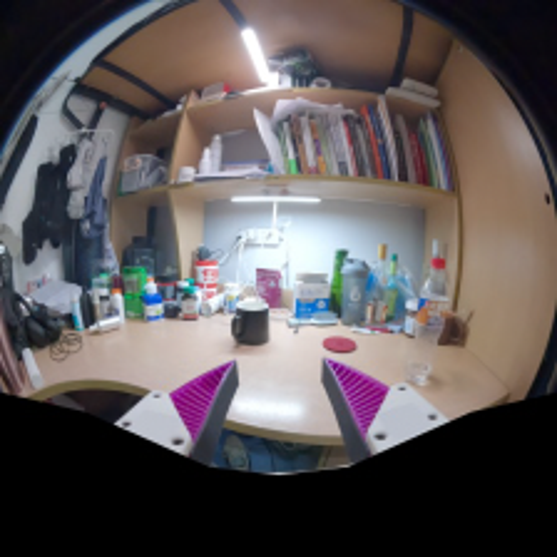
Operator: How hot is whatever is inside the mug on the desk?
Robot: The photo can't show the temperature of the mug's contents, or whether it holds anything at all.
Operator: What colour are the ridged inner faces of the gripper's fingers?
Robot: The ridged inner faces of the gripper's fingers are purple.
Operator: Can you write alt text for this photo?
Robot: A two-fingered gripper reaches towards a cluttered wooden desk with a mug, bottles and a shelf of books above.
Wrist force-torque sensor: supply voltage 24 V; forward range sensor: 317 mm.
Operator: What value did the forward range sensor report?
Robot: 317 mm
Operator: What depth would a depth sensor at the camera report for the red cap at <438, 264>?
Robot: As far as I can tell, the red cap at <438, 264> is 12.8 in from the camera.
